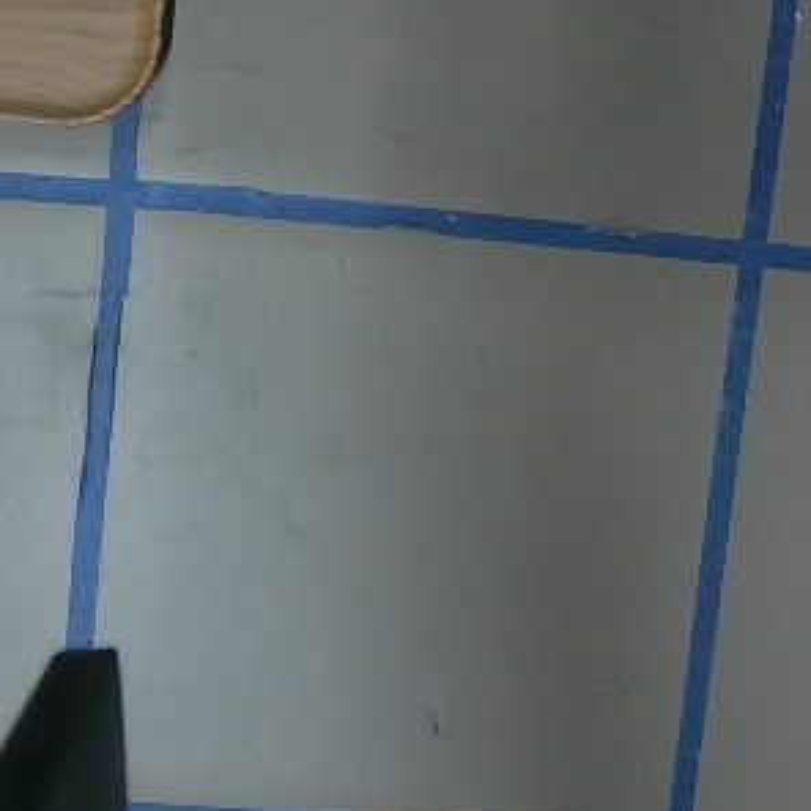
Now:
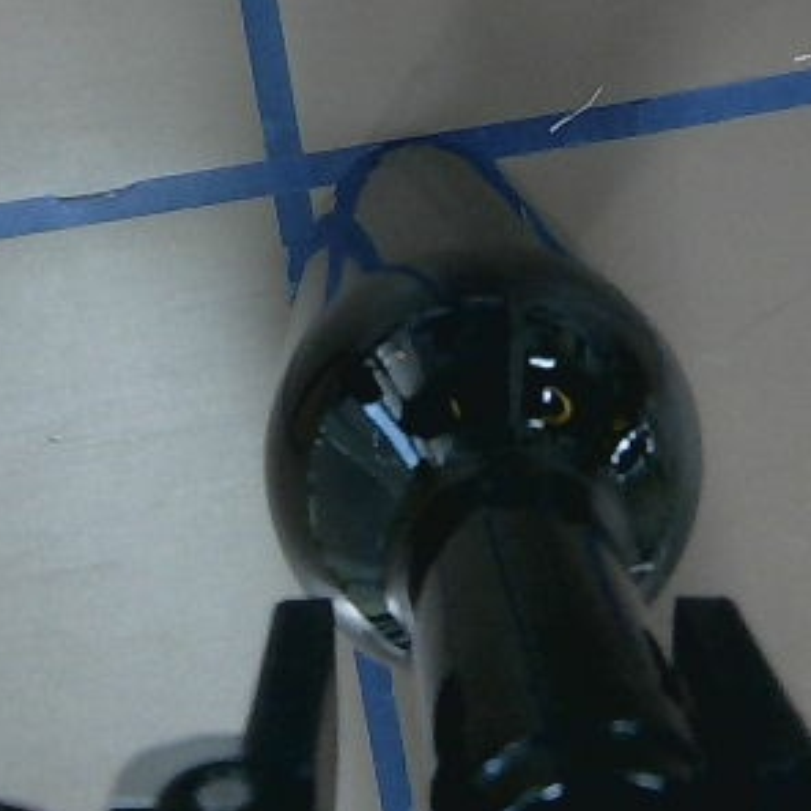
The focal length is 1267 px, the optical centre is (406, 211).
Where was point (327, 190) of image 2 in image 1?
[774, 271]
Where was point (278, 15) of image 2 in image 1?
[779, 144]
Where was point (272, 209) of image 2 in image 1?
[735, 274]
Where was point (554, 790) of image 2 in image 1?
moved
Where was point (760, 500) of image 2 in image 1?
out of view
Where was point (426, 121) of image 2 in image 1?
out of view
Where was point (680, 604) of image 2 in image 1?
on the gripper
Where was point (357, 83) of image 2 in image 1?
out of view
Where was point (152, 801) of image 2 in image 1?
on the gripper
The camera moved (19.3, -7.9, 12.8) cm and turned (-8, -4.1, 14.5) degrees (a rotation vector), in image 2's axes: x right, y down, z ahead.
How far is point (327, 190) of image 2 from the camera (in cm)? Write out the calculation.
Same point in image 1: (774, 271)
Lens distortion: small
Corrected for the turn = (774, 271) rotated by (8, 4.1, -14.5) degrees = (858, -14)
Shift in x = 858 - 327 = 531 px
Pixels from centre = 858 - 406 = 452 px
Depth = (focal length * move right - pixels from centre * move ahead) / shift = (1267 * 19.3 - 452 * 12.8) / 531 = (24453.1 - 5785.6) / 531 = 18667.5 / 531 = 35.2 cm
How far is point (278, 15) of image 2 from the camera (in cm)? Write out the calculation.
Same point in image 1: (779, 144)
Lens distortion: small
Corrected for the turn = (779, 144) rotated by (8, 4.1, -14.5) degrees = (836, -146)
Shift in x = 836 - 278 = 558 px
Pixels from centre = 836 - 406 = 430 px
Depth = (focal length * move right - pixels from centre * move ahead) / shift = (1267 * 19.3 - 430 * 12.8) / 558 = (24453.1 - 5504) / 558 = 18949.1 / 558 = 34.0 cm
